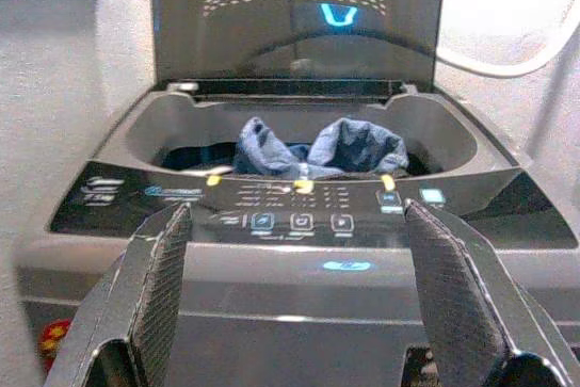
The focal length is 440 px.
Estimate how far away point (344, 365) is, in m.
0.337
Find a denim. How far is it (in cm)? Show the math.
Pixel: (351, 146)
Endpoints: (237, 147), (405, 149)
Apparent size = sqrt((405 - 237)^2 + (149 - 147)^2) = 168 px
Actual size ≈ 24.2 cm
Distance from the camera = focal length * actual size / apparent size = 440 * 24.2 / 168 = 63.4 cm
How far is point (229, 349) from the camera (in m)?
0.347
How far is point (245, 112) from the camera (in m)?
0.674
